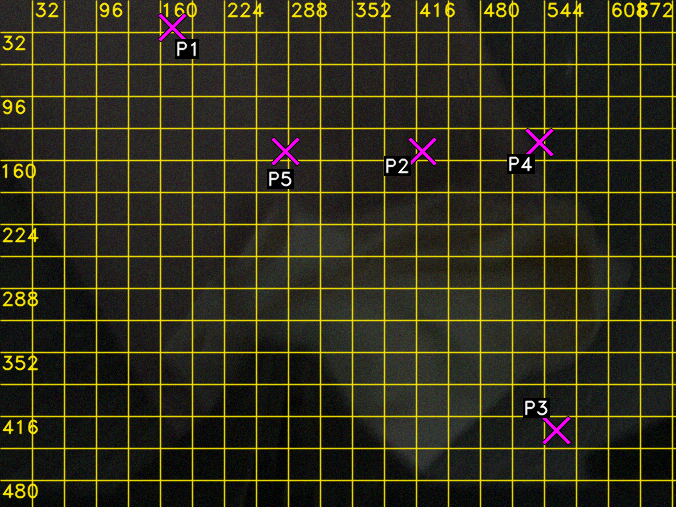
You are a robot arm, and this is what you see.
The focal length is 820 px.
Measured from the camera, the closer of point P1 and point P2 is point P1.
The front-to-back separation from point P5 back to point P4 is 3.6 cm.
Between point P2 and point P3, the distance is 7.6 cm.
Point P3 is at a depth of 19.2 cm.
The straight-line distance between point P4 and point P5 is 6.6 cm.
